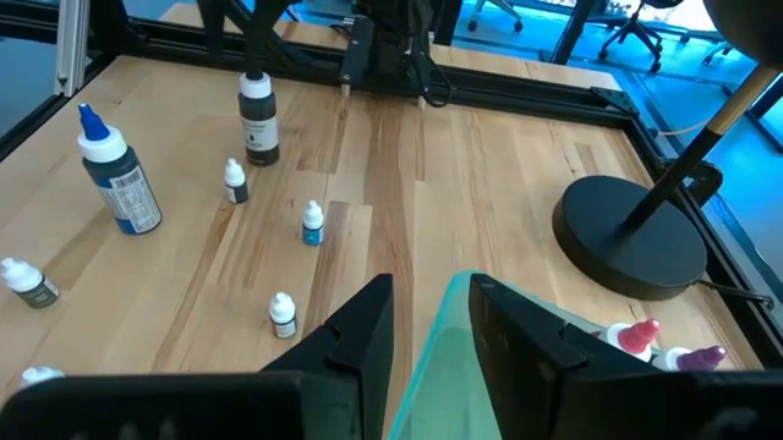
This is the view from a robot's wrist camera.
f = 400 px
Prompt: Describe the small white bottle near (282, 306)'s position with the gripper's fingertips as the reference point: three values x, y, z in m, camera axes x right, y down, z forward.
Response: (-0.093, 0.042, 0.174)

